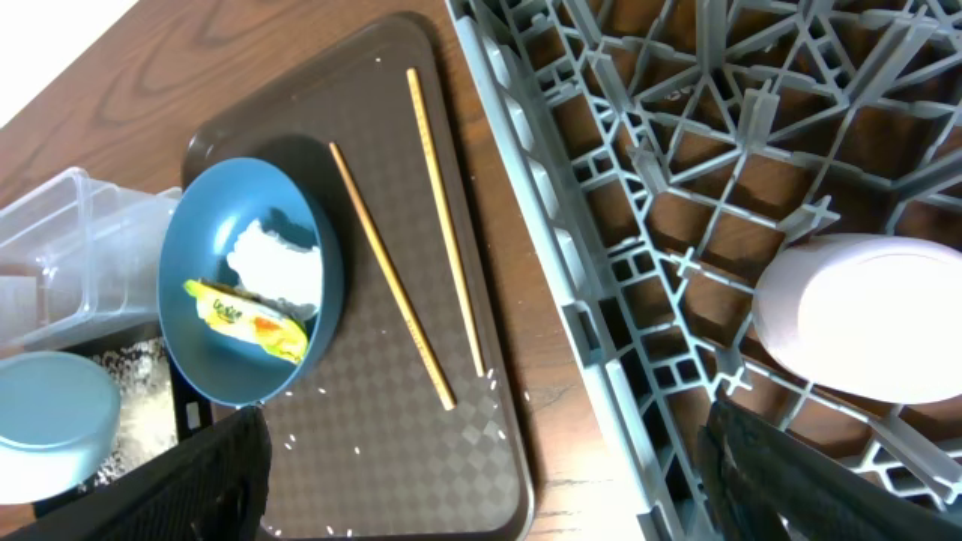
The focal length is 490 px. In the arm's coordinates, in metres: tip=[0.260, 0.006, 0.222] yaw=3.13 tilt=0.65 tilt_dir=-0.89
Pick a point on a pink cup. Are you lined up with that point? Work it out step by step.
Pink cup: pixel (880, 323)
Going straight down, the gripper lands at: (615, 361)
Gap right in the picture ≈ 0.093 m
Gap up in the picture ≈ 0.021 m
Picture right, in the arm's axes = (cos(yaw), sin(yaw)) = (cos(3.13), sin(3.13)) = (-1.000, 0.012)
Picture up, in the arm's axes = (-sin(yaw), cos(yaw)) = (-0.012, -1.000)
Move = gap right * picture right + gap up * picture up = 0.093 * (-1.000, 0.012) + 0.021 * (-0.012, -1.000) = (-0.093, -0.020) m
Goal = tip + move = (0.260, 0.006) + (-0.093, -0.020) = (0.167, -0.014) m
Distance to move = sqrt((-0.093)^2 + (-0.020)^2) = 0.095 m
Lined up (within 0.02 m)? 0.095 >= 0.02, so no
